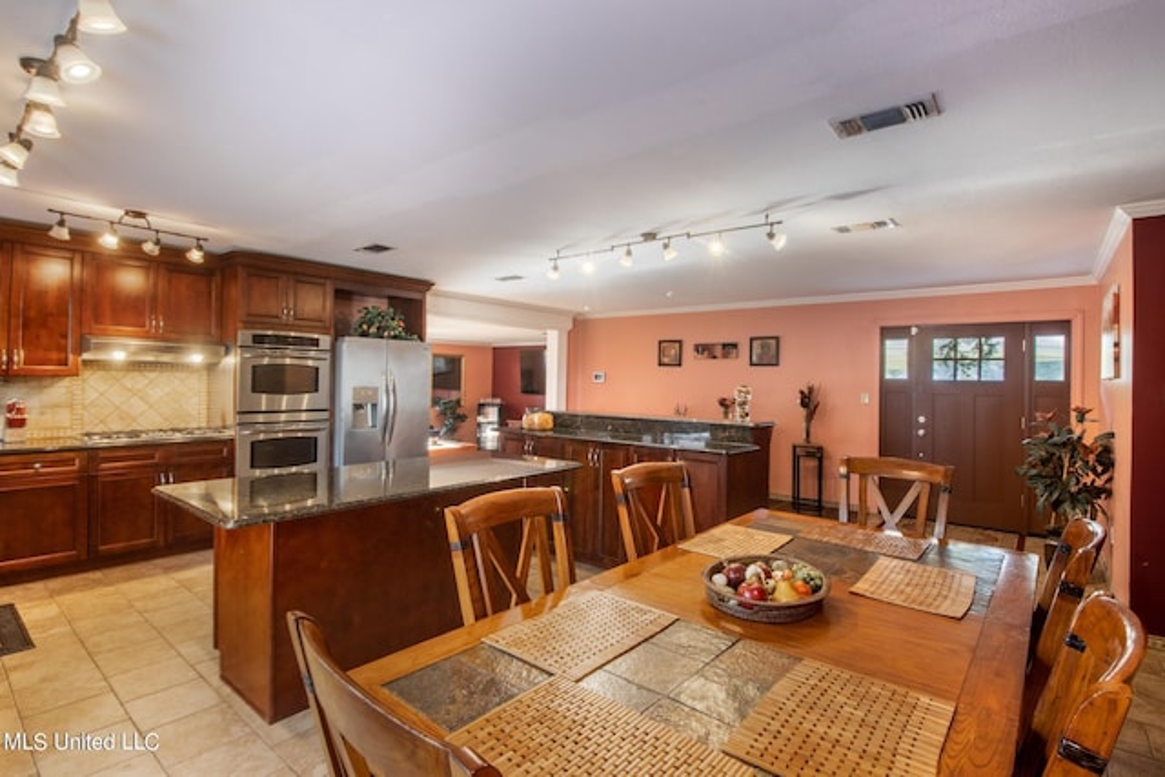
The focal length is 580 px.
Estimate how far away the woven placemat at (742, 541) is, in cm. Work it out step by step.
Endpoints: (679, 545), (791, 536)
Physical size: about 39.0 cm
Apparent size = sqrt((791 - 679)^2 + (545 - 536)^2) = 112 px
Distance from the camera = focal length * physical size / apparent size = 580 * 39.0 / 112 = 202.0 cm
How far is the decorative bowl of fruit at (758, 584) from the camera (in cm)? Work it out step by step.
Endpoints: (704, 587), (829, 587)
Physical size: about 30.9 cm
Apparent size = 829 - 704 = 125 px
Distance from the camera = focal length * physical size / apparent size = 580 * 30.9 / 125 = 143.4 cm
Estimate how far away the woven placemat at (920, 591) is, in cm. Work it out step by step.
Endpoints: (863, 575), (973, 601)
Physical size: about 31.3 cm
Apparent size = sqrt((973 - 863)^2 + (601 - 575)^2) = 113 px
Distance from the camera = focal length * physical size / apparent size = 580 * 31.3 / 113 = 160.7 cm
